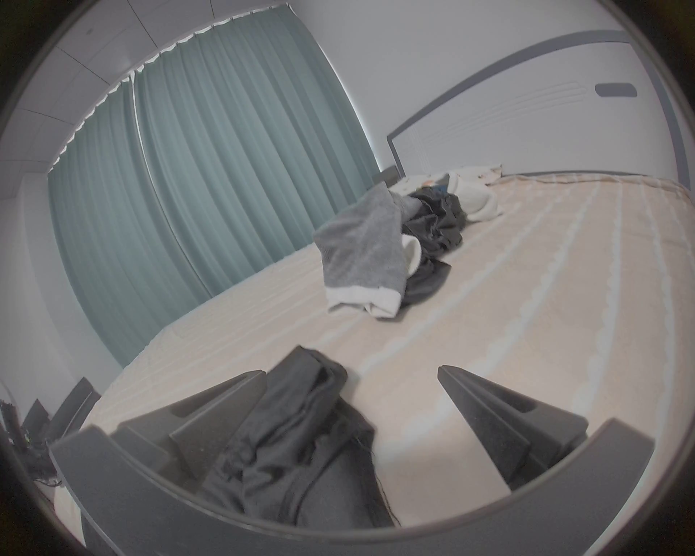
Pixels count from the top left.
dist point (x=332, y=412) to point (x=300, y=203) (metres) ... 1.45
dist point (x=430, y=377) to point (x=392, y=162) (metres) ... 1.46
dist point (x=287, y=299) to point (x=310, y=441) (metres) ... 0.35
